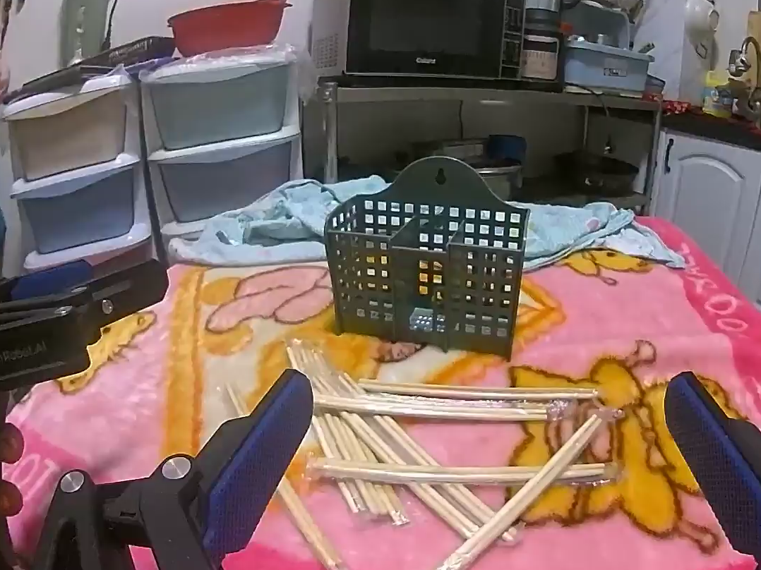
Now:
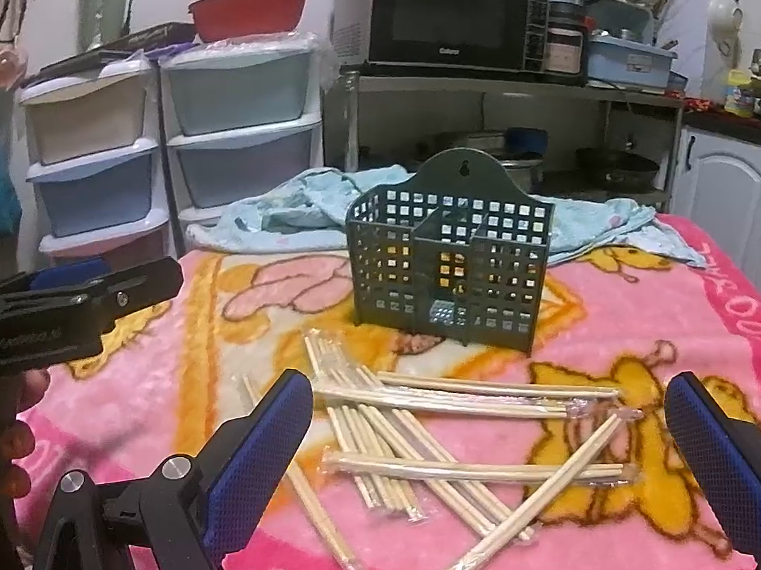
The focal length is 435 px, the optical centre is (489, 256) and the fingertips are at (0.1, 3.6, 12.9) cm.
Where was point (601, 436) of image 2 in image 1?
[582, 436]
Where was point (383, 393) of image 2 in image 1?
[365, 401]
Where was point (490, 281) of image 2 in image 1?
[468, 287]
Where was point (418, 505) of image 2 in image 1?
[402, 509]
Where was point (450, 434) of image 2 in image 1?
[431, 439]
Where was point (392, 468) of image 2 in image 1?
[376, 473]
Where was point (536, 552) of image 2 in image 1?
[520, 552]
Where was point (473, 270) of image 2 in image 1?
[451, 277]
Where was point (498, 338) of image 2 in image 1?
[477, 343]
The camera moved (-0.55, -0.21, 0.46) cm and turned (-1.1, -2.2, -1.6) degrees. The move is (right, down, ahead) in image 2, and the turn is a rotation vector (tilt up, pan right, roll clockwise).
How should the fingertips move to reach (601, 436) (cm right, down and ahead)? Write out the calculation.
Match in image 1: (582, 436)
Lens distortion: too large to triangulate
Depth by eye ~ 27.9 cm
Right of the camera ~ 7.9 cm
Down from the camera ~ 12.6 cm
From the fingertips = (right, down, depth) - fingertips = (7.9, 12.6, 27.9) - (0.1, 3.6, 12.9) = (7.8, 9.0, 15.0) cm
Would the fingertips close on that exact spot? no
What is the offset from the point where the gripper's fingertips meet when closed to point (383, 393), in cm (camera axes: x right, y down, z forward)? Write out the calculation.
Match in image 1: (365, 401)
Lens distortion: small
Corrected for the turn = (365, 401) rotated by (1.1, 2.2, 1.6) degrees = (380, 387)
Shift in y = 387 - 393 = -6 px, too small to triangulate
Depth by eye ~ 30.4 cm
Right of the camera ~ -7.8 cm
Down from the camera ~ 10.2 cm
From the fingertips = (right, down, depth) - fingertips = (-7.8, 10.2, 30.4) - (0.1, 3.6, 12.9) = (-7.9, 6.6, 17.5) cm
Would the fingertips close on that exact spot? no
